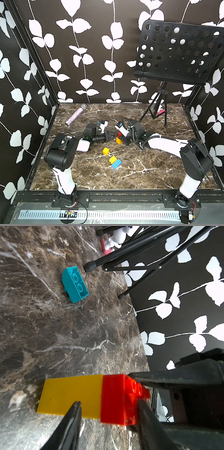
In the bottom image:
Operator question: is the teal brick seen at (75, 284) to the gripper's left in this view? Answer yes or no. Yes
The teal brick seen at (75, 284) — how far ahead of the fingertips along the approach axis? 163 millimetres
